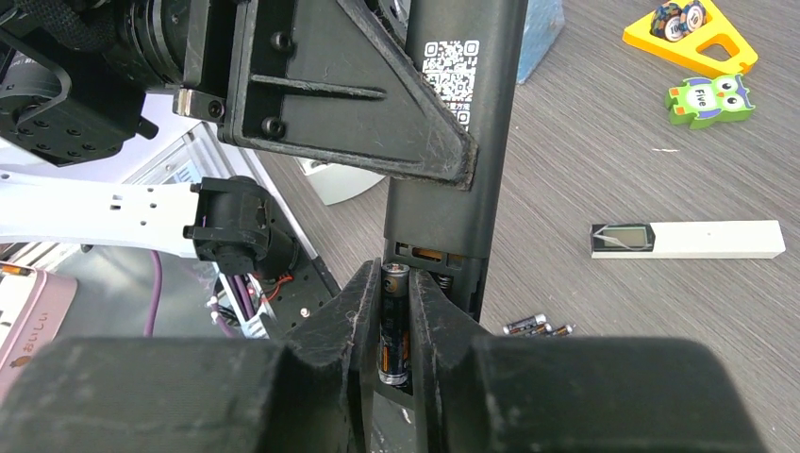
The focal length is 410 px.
Input: right shift needed to reach the white bar @ (687, 240)? (Y/N)
Output: Y
Input: Lateral shift needed to align the end effector with the slim black bar @ (440, 217)?
Output: right by 1.5 cm
Input: Please estimate how far the slim black bar @ (440, 217) lies ahead of the gripper tips along its pointing axis.
Output: roughly 0.6 cm
Input: Compute the distance along the gripper's forward axis from the finger tips to the white bar @ (687, 240).
Output: roughly 14.5 cm
